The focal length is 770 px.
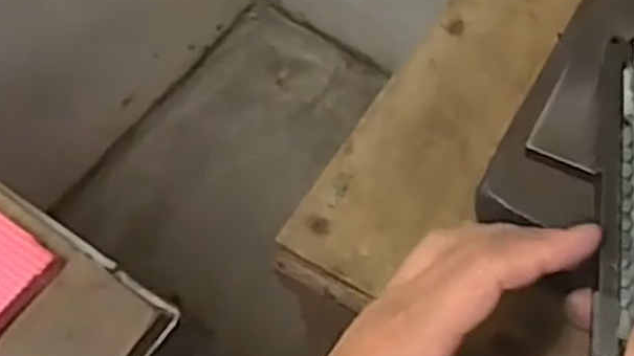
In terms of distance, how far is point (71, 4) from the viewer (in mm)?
1147

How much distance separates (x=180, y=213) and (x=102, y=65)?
0.837ft

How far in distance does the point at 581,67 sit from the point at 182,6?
1.03 metres

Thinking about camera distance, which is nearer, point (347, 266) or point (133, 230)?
point (347, 266)

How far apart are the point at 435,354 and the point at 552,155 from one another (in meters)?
0.11

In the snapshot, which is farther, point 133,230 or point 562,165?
point 133,230

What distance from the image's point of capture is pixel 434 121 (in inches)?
16.69

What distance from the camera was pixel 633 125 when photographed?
0.28 meters

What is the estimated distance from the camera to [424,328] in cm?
25.8

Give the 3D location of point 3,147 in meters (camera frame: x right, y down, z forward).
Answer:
(-0.443, -0.047, 1.191)

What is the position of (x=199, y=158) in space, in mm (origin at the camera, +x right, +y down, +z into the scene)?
(-185, -33, 1303)

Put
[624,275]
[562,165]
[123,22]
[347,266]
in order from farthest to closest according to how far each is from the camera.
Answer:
[123,22] > [347,266] > [562,165] > [624,275]

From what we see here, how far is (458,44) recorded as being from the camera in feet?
1.47

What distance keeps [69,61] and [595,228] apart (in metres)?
1.05

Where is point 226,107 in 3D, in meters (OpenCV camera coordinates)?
(-0.147, -0.121, 1.340)

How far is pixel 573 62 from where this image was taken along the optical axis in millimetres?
337

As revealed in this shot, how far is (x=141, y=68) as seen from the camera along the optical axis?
1288 millimetres

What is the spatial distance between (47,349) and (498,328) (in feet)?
0.73

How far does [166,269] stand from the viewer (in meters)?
1.19

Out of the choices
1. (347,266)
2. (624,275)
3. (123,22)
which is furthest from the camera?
(123,22)

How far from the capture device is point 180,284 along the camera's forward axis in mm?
1182

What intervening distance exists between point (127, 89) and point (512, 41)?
37.26 inches

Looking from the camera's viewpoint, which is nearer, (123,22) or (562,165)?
(562,165)
